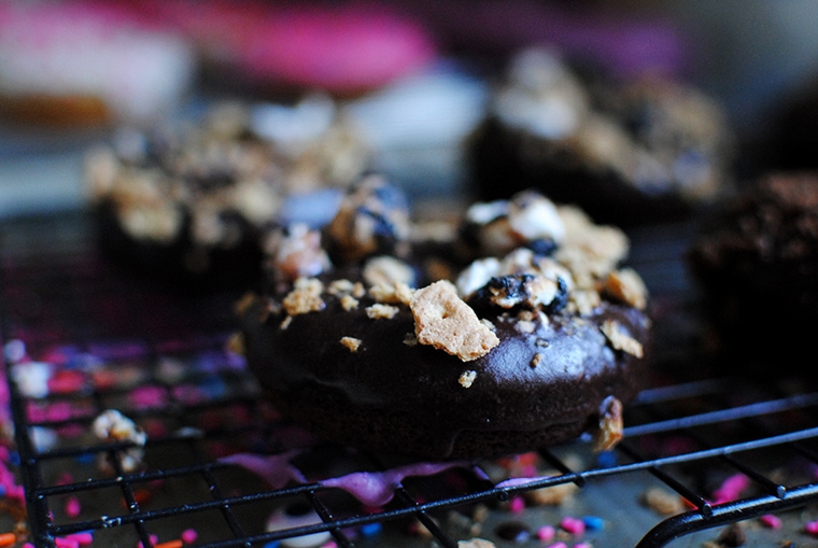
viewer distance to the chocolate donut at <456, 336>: 227 mm
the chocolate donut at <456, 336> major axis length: 79 mm
